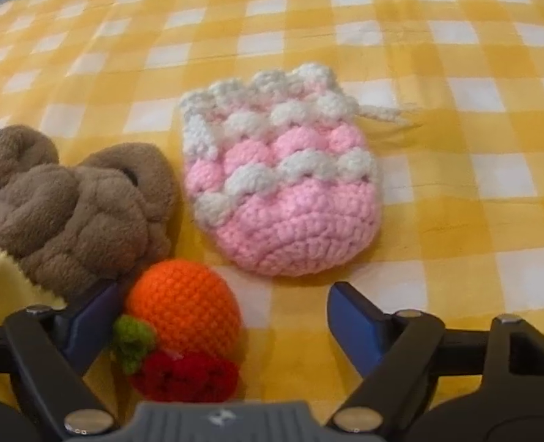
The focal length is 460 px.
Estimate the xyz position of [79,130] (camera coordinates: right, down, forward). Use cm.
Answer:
(-11.2, -5.2, 24.7)

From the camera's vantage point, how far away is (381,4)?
0.27 m

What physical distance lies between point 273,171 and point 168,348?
3.03 inches

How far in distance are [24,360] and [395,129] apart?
0.18 m

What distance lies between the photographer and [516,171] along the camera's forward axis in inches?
7.37

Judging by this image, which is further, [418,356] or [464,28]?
[464,28]

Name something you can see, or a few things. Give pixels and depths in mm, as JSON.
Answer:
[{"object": "pink-and-white crocheted pouch", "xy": [281, 190], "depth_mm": 168}, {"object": "yellow-and-white checked tablecloth", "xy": [447, 12], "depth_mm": 260}, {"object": "orange crocheted fruit", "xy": [186, 309], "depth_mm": 123}, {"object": "brown knotted plush toy", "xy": [49, 208], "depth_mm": 144}]

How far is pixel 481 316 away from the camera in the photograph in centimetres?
15.6

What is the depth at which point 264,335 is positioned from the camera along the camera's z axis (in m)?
0.17

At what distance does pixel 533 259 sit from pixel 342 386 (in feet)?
0.30

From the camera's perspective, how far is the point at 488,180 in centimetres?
18.7

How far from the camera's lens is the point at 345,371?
0.15 meters

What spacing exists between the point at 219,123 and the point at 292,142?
34 mm

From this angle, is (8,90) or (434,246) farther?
(8,90)

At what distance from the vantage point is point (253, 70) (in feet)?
0.82

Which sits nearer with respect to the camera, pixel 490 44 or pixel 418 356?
pixel 418 356

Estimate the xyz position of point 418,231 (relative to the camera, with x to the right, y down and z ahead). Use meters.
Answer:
(0.059, 0.005, 0.179)

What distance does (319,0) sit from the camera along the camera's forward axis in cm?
28.5
